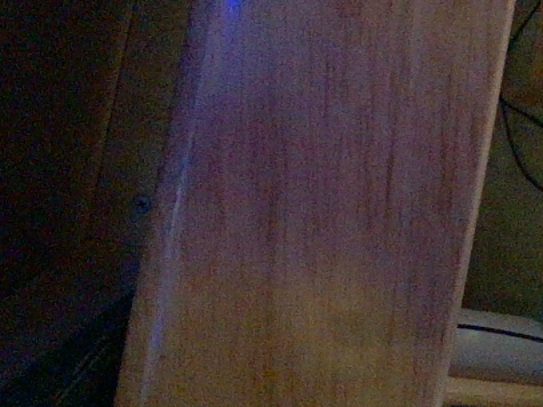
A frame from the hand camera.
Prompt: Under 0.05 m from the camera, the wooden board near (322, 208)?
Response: no

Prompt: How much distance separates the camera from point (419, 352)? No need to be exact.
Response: Its depth is about 0.07 m.

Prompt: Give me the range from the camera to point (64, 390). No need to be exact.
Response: Approximately 0.07 m.

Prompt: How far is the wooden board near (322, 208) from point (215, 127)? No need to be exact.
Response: I get 0.02 m.

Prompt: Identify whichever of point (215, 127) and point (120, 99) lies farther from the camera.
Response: Farther: point (120, 99)

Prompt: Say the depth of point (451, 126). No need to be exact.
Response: Roughly 0.07 m.

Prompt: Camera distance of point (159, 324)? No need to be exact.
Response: Roughly 0.07 m from the viewpoint.

